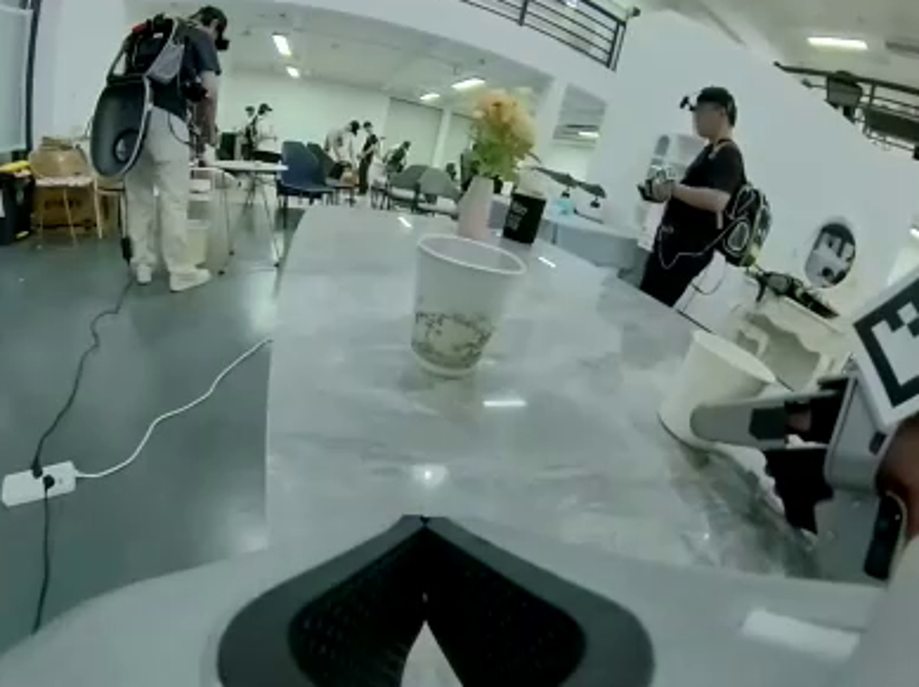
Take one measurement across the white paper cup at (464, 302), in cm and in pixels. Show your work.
True span ≈ 10.4 cm
Opposite edges: (452, 376), (474, 241)
Span in the image = sqrt((474 - 452)^2 + (376 - 241)^2) = 137 px
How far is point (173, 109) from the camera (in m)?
1.28
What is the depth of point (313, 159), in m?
3.06
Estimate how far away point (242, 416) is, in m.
1.12
